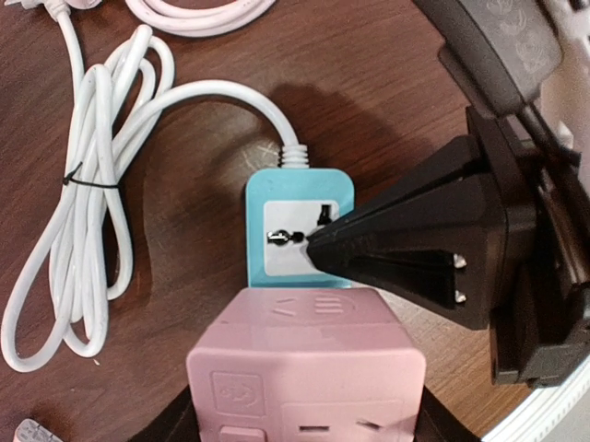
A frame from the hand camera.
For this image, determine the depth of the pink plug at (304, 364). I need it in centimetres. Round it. 7
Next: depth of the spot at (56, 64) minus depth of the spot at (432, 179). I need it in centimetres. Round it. 3
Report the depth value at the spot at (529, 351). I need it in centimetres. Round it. 7
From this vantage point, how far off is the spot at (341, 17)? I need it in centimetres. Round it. 15
